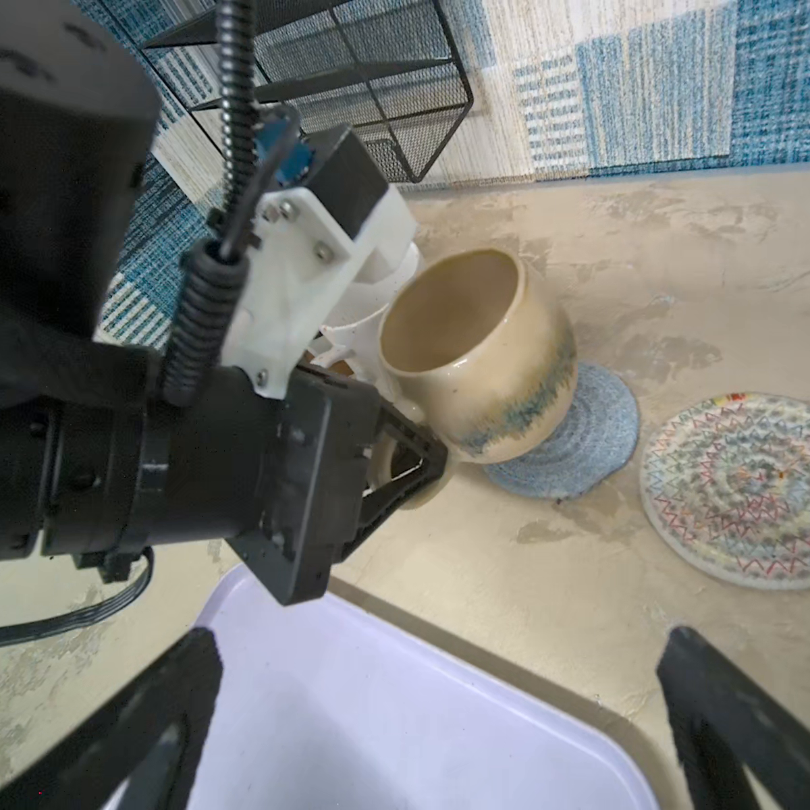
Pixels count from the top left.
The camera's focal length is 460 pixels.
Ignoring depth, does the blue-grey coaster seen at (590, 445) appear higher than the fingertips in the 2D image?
Yes.
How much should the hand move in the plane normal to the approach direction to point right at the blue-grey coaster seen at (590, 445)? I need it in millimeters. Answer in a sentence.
In the end effector's frame, pointing the fingers straight at the blue-grey coaster seen at (590, 445) calls for a shift of 97 millimeters right and 66 millimeters down.
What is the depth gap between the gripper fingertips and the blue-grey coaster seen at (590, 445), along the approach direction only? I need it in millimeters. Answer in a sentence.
For the fingertips to be even with the blue-grey coaster seen at (590, 445), the arm must advance 181 millimeters.
